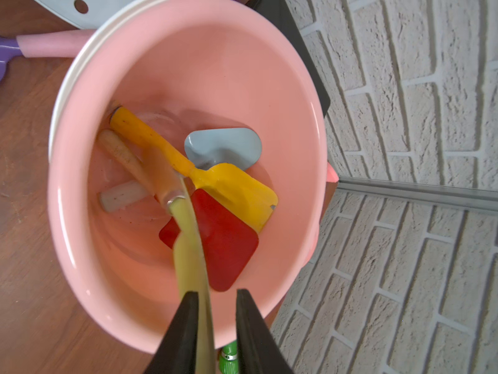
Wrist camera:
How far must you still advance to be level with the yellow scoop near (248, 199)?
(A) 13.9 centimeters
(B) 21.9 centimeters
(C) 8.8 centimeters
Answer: (A)
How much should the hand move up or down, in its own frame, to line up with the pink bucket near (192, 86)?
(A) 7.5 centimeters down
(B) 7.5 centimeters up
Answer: (B)
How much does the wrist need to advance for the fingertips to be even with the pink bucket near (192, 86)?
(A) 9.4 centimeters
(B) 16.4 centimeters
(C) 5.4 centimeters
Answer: (B)
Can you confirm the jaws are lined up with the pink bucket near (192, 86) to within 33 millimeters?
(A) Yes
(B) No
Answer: (B)
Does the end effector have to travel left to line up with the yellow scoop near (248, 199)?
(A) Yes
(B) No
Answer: (B)
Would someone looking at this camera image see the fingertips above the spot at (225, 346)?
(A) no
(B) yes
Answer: (B)
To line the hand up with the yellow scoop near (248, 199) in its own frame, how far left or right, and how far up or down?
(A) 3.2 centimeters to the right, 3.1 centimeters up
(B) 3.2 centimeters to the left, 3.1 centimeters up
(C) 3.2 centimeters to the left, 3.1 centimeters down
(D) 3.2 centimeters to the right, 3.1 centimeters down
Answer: (D)
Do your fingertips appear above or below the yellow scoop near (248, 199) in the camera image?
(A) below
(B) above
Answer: (A)
